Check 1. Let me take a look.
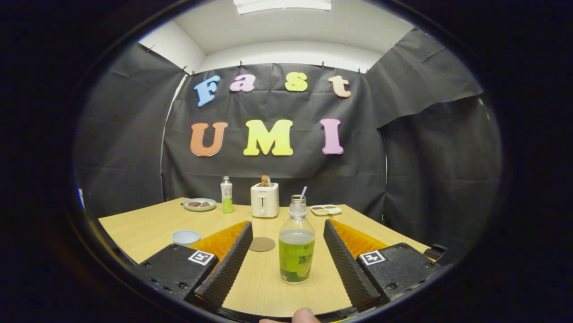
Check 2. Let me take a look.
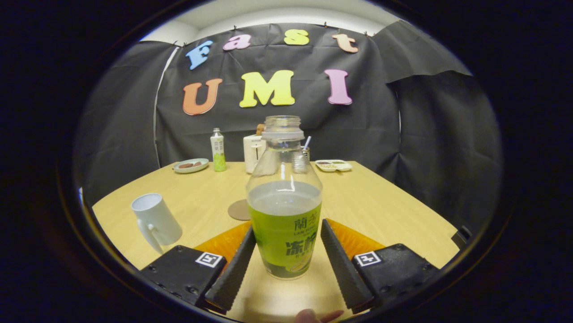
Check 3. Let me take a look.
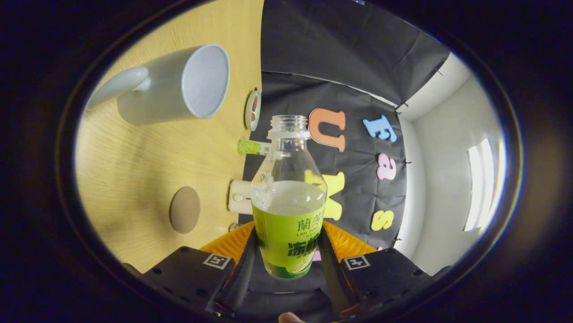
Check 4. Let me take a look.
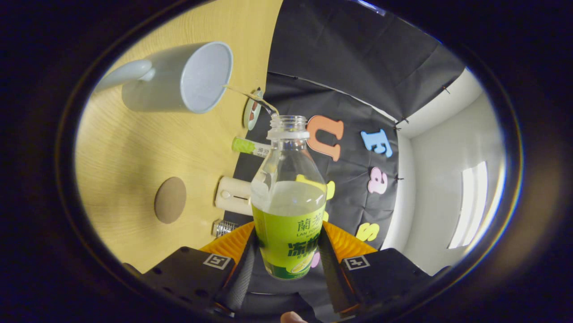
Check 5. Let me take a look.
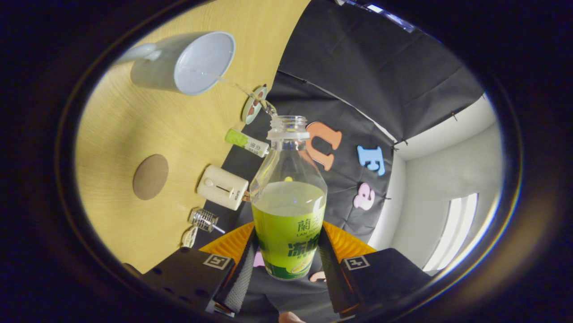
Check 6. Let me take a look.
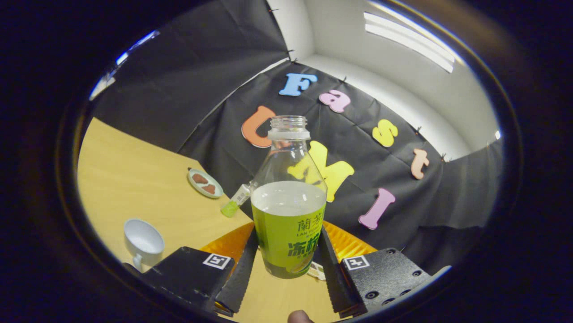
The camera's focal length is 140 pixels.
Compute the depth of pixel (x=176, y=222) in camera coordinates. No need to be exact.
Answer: 28 centimeters.
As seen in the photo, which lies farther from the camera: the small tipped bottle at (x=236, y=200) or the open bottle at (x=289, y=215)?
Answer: The small tipped bottle.
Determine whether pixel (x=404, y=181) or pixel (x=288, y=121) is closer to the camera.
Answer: Pixel (x=288, y=121).
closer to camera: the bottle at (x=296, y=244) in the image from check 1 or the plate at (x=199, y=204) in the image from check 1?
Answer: The bottle.
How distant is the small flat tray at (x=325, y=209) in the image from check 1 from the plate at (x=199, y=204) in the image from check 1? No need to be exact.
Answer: 71 centimeters.
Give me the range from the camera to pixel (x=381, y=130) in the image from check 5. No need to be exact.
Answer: 114 centimeters.
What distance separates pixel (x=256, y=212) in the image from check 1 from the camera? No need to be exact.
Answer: 64 centimeters.
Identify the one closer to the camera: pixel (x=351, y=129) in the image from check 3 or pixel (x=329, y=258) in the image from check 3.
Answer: Pixel (x=329, y=258) in the image from check 3.
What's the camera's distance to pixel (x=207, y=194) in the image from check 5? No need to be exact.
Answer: 58 centimeters.
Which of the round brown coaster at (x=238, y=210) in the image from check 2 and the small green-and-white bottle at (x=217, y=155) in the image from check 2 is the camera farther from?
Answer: The small green-and-white bottle.
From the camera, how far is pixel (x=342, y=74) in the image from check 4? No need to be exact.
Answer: 76 centimeters.
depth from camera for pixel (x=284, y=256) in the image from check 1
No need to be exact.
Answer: 19 centimeters.
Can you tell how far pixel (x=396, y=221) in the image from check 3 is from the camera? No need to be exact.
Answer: 91 centimeters.
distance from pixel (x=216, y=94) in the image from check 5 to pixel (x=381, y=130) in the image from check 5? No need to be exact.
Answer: 136 centimeters.
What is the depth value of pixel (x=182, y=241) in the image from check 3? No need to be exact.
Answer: 20 centimeters.
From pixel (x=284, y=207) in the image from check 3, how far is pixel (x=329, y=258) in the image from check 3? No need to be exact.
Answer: 6 centimeters.
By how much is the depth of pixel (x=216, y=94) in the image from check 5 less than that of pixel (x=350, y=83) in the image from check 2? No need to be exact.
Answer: 36 centimeters.
